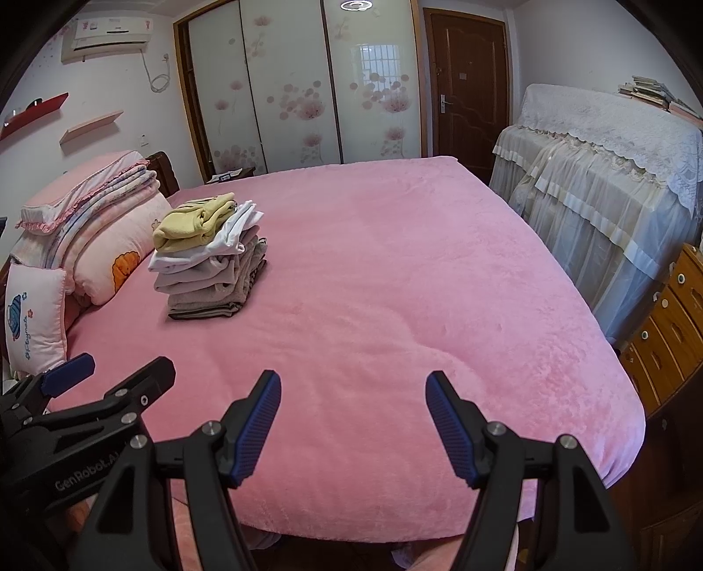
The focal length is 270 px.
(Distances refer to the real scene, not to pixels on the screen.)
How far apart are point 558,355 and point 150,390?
0.56m

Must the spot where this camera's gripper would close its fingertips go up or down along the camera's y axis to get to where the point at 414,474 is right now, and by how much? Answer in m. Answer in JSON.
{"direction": "down", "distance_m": 0.192}

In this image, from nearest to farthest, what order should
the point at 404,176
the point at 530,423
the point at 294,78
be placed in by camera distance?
the point at 530,423
the point at 404,176
the point at 294,78

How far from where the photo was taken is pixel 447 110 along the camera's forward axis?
2.16 meters

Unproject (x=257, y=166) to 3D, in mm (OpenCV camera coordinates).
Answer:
(-894, -1289, 2169)

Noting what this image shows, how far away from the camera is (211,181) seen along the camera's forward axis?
188.0cm

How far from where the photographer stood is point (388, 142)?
1.99 meters

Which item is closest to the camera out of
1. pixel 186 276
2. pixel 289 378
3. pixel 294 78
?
pixel 289 378

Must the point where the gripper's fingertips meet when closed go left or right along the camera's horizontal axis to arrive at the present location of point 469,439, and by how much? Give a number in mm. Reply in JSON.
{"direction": "right", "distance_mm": 38}

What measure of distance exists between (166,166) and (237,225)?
1.75m

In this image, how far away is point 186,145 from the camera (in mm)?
1816

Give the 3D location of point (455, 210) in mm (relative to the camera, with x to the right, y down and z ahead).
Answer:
(355, -325, 845)

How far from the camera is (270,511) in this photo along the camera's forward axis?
28.5cm

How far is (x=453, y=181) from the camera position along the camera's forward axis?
1084mm

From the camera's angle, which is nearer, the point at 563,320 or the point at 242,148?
the point at 563,320

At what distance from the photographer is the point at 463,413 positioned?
0.09 metres

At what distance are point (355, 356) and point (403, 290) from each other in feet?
0.63

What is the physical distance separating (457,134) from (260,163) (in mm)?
2071

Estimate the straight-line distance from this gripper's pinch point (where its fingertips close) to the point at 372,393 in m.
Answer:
0.29

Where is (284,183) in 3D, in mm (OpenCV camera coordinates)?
(-388, -676, 1367)

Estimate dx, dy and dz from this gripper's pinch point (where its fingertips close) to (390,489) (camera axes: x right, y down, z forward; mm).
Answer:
(48, 208, 162)

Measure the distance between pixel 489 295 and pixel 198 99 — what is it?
9.274ft

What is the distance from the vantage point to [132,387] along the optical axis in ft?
0.30

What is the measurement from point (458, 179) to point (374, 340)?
101.1 centimetres

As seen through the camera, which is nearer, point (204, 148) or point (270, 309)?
point (270, 309)

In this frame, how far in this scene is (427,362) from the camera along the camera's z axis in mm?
436

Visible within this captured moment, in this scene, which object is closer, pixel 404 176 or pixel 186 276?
pixel 186 276
